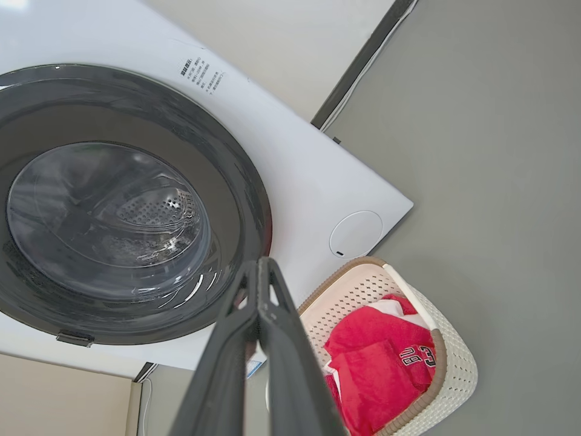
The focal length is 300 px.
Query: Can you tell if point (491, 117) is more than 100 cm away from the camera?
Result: No.
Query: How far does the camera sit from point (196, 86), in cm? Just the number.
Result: 40.9
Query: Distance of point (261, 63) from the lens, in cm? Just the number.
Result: 97.7
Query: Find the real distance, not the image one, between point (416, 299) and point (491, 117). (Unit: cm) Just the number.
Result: 43.5
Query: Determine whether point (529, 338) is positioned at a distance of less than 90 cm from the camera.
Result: Yes.
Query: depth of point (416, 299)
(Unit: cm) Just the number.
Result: 38.2
